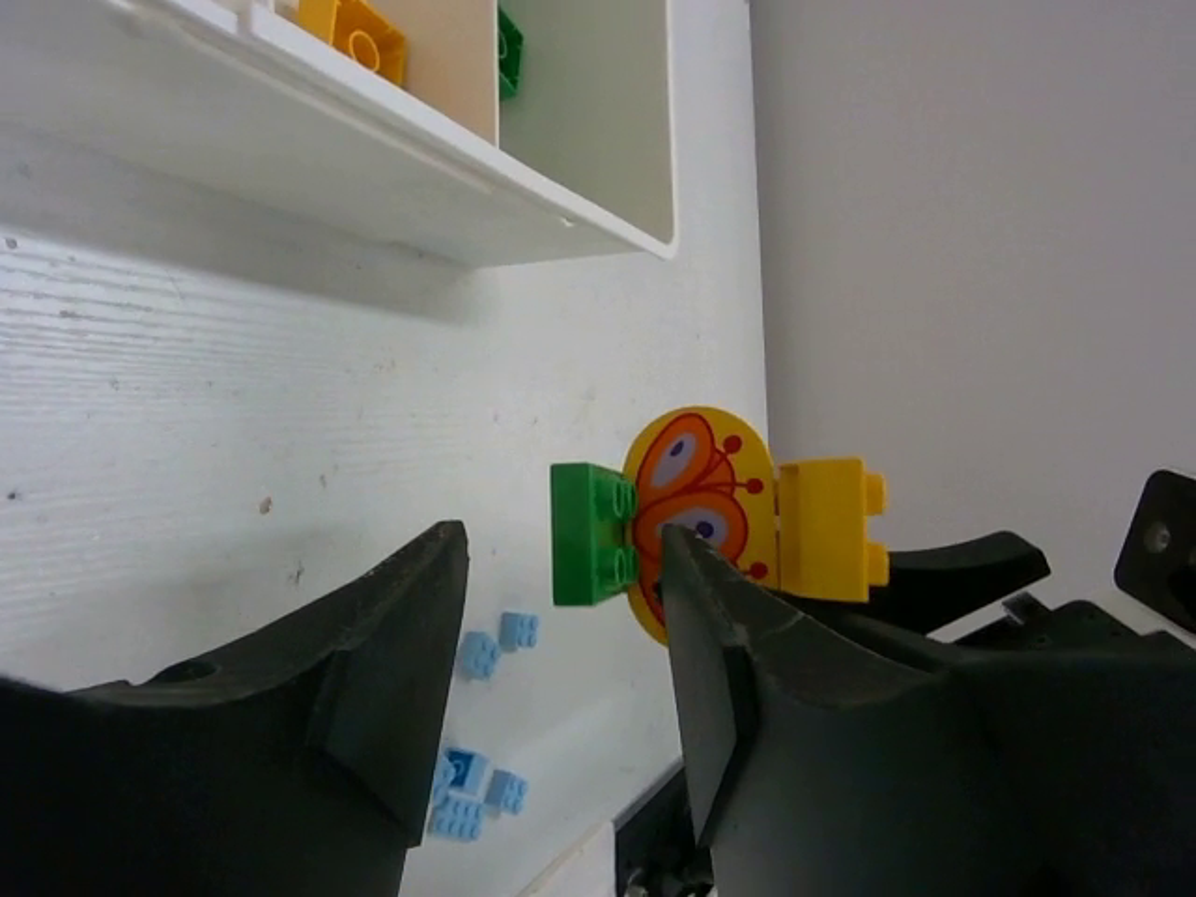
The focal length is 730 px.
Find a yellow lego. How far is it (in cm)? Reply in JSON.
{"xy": [828, 499], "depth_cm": 16.6}
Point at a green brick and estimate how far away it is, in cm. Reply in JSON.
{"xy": [595, 565], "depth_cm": 16.1}
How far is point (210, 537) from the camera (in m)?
0.222
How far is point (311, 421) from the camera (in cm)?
25.6
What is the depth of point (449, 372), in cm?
31.8
